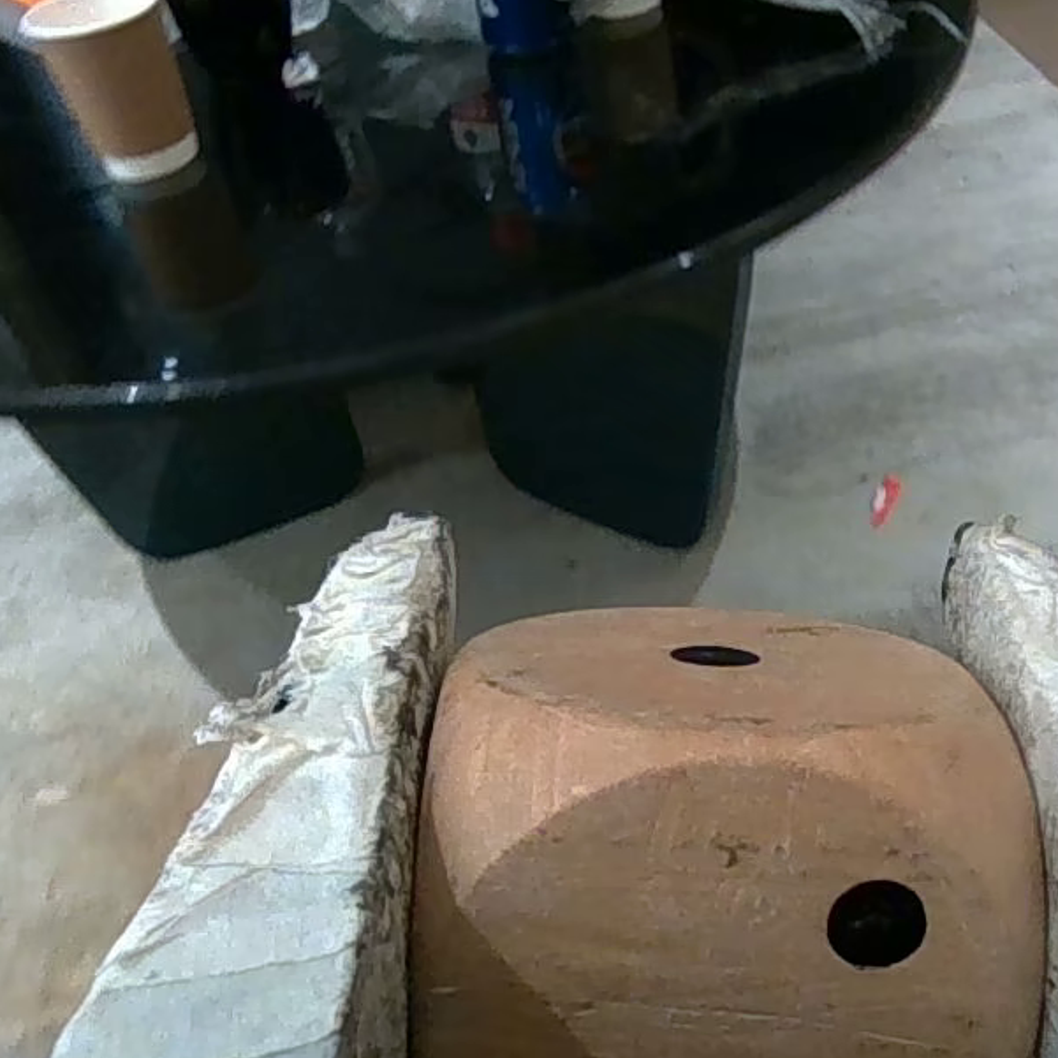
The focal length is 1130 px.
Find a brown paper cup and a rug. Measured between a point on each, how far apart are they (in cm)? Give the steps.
Brown paper cup: at (113, 92), depth ≈ 66.5 cm
Rug: at (1028, 347), depth ≈ 119.3 cm
Offset across the image ≈ 74.2 cm
Depth offset = 119.3 − 66.5 = 52.8 cm
Distance = √(offset across the image² + depth offset²) = √(74.2² + 52.8²) = 91.1 cm
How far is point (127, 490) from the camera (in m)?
1.03
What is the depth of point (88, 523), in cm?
117.0
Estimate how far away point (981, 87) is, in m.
1.58
